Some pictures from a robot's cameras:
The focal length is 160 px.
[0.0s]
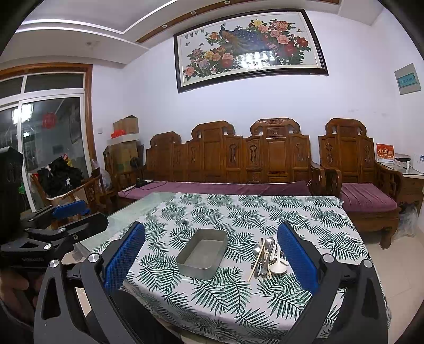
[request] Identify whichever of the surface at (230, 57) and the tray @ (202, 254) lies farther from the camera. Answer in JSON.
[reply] {"answer": "surface at (230, 57)"}
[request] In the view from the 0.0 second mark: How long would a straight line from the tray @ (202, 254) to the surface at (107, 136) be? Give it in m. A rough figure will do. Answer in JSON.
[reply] {"answer_m": 2.5}
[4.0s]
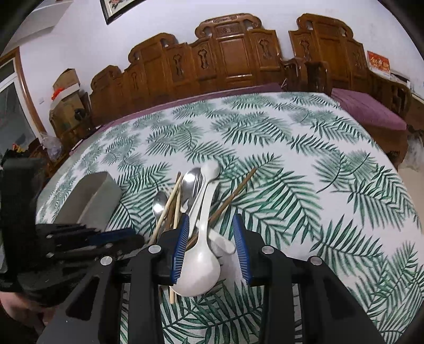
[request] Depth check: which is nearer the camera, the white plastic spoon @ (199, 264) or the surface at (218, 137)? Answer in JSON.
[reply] {"answer": "white plastic spoon @ (199, 264)"}
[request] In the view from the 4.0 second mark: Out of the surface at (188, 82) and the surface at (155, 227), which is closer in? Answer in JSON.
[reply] {"answer": "surface at (155, 227)"}
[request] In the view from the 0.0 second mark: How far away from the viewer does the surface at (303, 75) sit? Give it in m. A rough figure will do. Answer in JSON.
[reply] {"answer_m": 1.2}
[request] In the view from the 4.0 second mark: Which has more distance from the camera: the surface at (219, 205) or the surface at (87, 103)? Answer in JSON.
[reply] {"answer": "surface at (87, 103)"}
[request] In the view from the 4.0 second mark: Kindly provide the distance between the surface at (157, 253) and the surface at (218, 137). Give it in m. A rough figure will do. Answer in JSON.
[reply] {"answer_m": 0.3}
